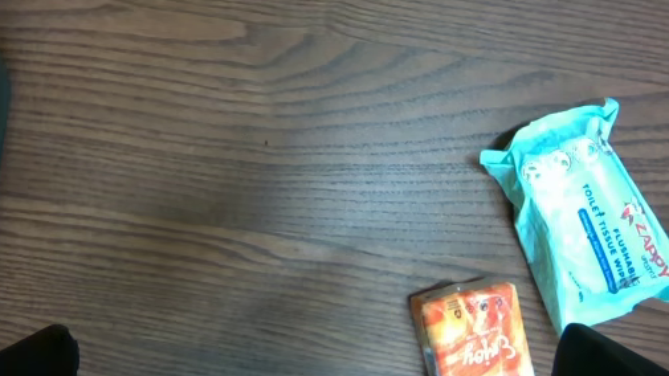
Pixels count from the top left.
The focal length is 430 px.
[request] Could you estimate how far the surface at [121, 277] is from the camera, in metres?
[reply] 0.241
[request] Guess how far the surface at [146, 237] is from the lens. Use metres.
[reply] 0.243
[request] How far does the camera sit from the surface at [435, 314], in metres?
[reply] 0.228
